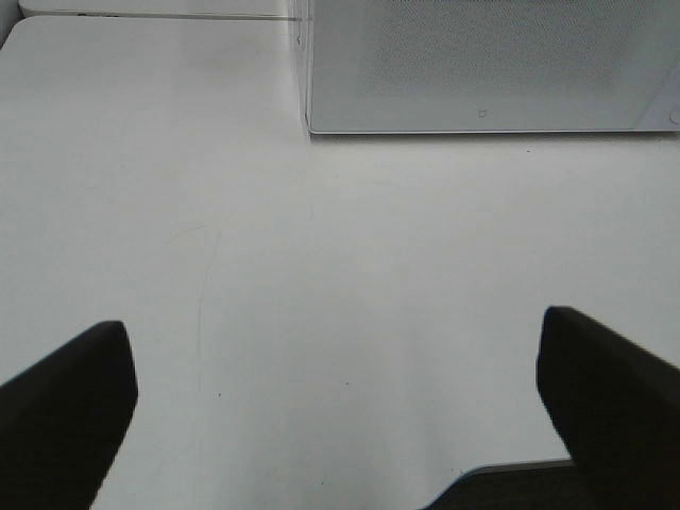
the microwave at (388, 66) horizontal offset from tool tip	Right by 52 millimeters
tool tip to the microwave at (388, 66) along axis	402 millimeters
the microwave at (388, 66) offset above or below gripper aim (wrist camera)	Up by 43 millimeters
